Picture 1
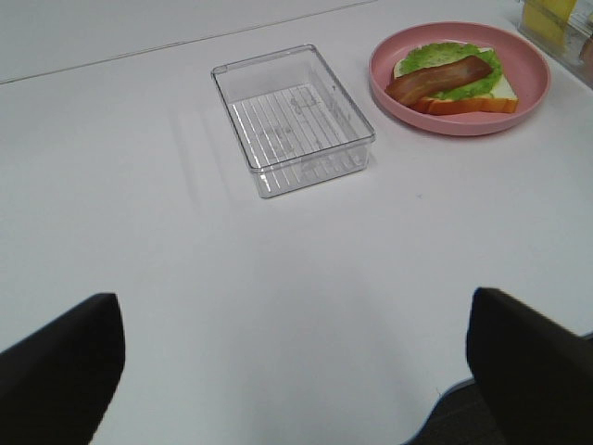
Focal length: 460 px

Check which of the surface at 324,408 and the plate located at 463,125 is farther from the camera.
the plate located at 463,125
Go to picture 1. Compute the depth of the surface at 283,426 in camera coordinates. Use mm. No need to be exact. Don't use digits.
three hundred thirty-two millimetres
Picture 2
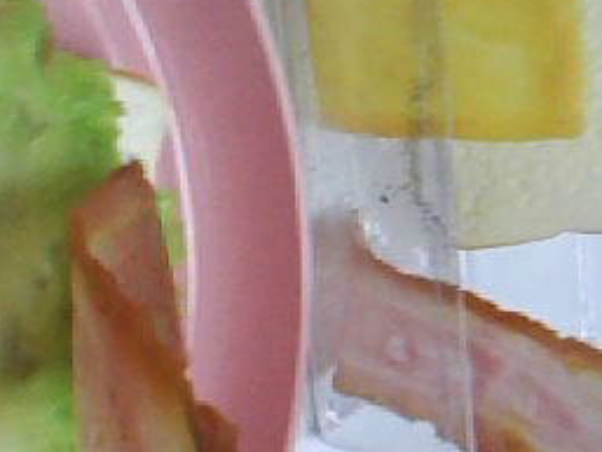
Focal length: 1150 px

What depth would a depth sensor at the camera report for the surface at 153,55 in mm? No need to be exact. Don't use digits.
two hundred forty-five millimetres
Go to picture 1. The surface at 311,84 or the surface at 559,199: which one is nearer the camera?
the surface at 559,199
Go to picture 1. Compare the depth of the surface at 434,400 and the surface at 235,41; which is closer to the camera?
the surface at 434,400
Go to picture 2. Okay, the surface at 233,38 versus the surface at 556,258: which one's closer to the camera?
the surface at 233,38
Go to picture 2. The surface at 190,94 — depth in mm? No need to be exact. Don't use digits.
two hundred fifty-three millimetres
